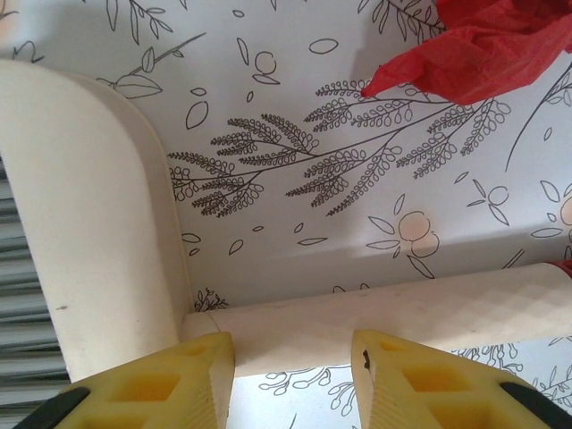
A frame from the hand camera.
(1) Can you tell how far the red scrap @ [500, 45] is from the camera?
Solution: about 7.8 cm
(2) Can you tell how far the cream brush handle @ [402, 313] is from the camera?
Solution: about 9.9 cm
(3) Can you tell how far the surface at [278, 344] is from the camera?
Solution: about 9.7 cm
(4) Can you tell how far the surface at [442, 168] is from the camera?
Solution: about 10.8 cm
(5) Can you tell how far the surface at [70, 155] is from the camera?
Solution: about 7.6 cm
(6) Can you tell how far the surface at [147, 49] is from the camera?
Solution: about 9.1 cm
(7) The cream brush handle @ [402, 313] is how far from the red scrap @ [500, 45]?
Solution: about 7.1 cm
